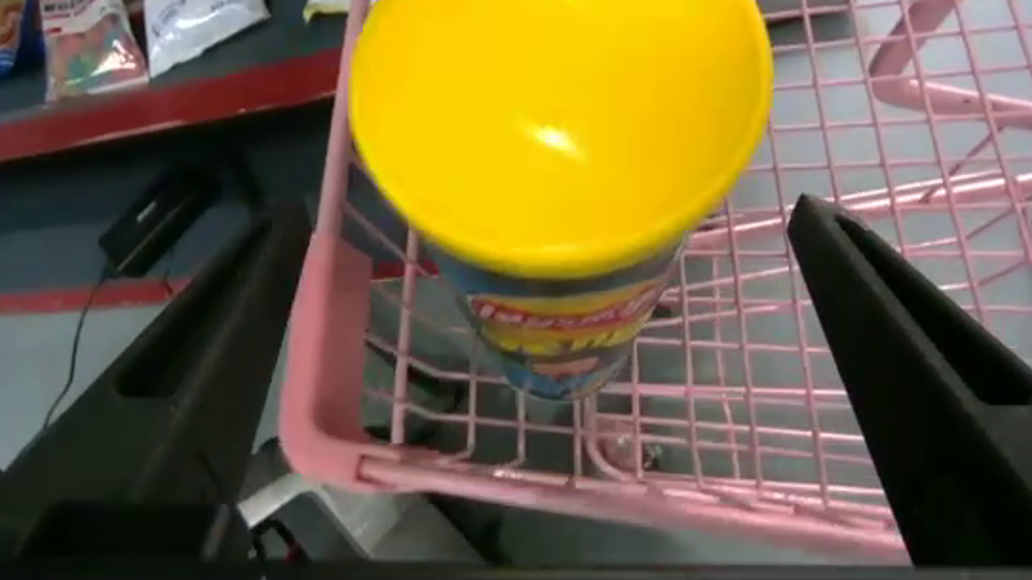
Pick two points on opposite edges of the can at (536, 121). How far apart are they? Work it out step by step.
Physical span ~ 6.4 cm
Edge pixels: (368, 20), (700, 220)
Span in the image = sqrt((700 - 368)**2 + (220 - 20)**2) = 388 px
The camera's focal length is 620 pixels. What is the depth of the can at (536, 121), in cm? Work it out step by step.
Distance = focal length * physical span / span in the image = 620 * 6.4 / 388 = 10.2 cm
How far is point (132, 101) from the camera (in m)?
0.60
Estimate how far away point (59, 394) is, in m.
1.12
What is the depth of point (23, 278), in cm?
111.0
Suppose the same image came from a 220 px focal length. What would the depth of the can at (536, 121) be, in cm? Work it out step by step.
Distance = focal length * physical span / span in the image = 220 * 6.4 / 388 = 3.6 cm
